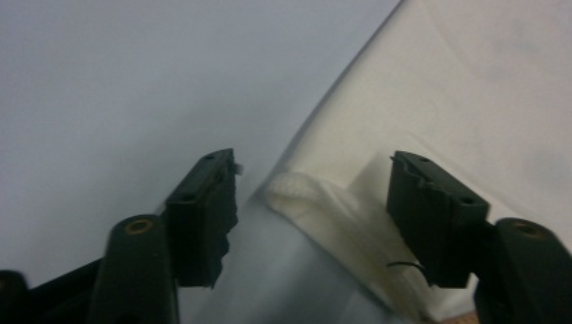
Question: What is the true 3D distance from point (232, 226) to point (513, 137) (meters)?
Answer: 0.128

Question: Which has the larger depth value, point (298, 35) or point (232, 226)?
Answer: point (298, 35)

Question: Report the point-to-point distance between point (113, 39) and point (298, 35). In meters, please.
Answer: 0.085

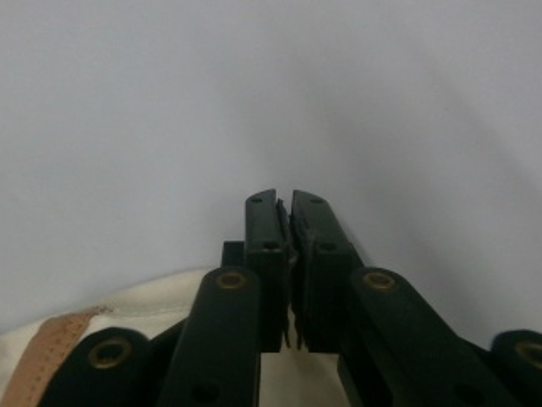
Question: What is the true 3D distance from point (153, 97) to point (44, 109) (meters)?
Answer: 0.037

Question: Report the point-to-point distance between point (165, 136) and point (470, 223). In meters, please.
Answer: 0.100

